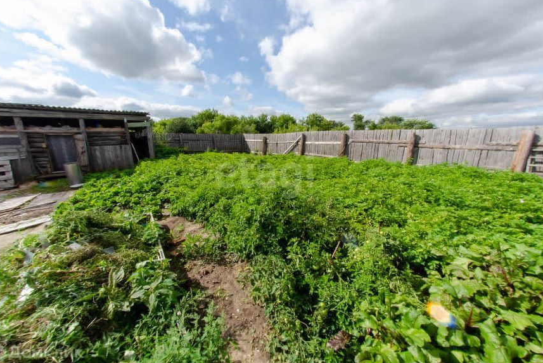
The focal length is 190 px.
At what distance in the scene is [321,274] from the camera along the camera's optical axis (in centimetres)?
248

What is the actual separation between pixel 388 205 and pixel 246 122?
36027 millimetres

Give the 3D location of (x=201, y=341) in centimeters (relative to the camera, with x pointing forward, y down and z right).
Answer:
(183, 148, -66)

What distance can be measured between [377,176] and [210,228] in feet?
16.0

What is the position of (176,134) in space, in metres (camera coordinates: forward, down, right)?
(14.89, -3.73, -7.55)

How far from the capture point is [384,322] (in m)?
1.47

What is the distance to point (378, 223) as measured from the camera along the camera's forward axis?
3264 millimetres

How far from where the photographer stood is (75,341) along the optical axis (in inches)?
63.7

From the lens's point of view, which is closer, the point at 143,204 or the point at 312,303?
the point at 312,303

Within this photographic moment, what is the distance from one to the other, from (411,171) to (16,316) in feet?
26.1

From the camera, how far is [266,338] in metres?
2.04

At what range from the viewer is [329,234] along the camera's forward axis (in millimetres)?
2942

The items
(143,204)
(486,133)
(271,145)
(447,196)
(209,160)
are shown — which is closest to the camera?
(447,196)

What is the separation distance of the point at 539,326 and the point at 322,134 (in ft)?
35.2

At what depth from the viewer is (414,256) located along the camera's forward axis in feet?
8.23

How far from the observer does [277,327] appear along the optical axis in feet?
6.71

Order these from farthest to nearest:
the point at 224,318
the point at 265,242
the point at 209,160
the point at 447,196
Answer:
the point at 209,160 → the point at 447,196 → the point at 265,242 → the point at 224,318

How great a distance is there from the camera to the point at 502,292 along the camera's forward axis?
1.57 meters

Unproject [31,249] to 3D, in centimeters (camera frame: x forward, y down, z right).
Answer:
(245, 88, -316)

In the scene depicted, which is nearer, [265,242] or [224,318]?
[224,318]

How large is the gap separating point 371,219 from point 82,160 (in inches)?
486

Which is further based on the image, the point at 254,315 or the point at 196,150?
the point at 196,150

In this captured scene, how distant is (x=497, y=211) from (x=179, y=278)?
4.88 meters
